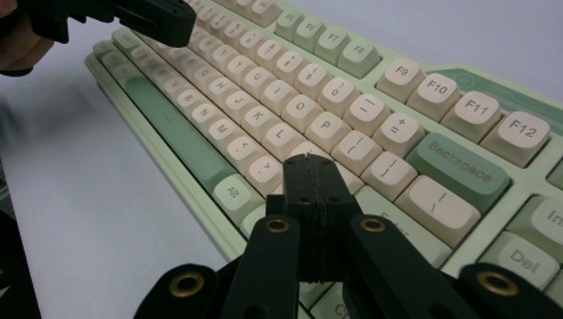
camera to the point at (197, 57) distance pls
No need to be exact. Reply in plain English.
I'd say 20 centimeters.
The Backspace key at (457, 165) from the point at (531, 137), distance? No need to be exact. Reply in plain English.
~3 centimeters
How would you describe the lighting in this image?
Dim and soft
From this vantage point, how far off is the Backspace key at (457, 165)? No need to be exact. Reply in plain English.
Its depth is about 12 centimeters.
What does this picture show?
A black gripper is held over a green and cream keyboard on a pale surface, with another black gripper and part of a hand at the upper left.
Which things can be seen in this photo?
Keyboard, black grippers, part of a hand, pale tabletop
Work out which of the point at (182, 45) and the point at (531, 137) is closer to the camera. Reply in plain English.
The point at (531, 137) is nearer.
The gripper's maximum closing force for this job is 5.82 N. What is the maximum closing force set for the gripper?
The maximum closing force is 5.82 N.
